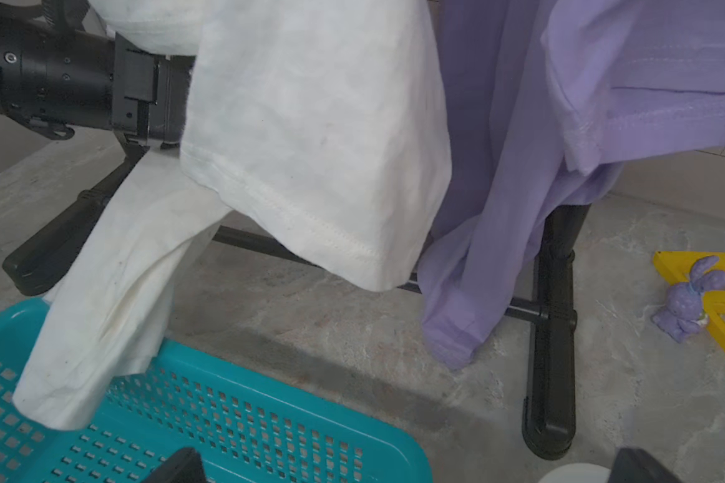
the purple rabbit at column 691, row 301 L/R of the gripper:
right
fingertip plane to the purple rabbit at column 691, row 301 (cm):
27.2
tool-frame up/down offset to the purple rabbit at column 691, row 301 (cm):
down 15.3
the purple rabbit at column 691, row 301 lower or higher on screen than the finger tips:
higher
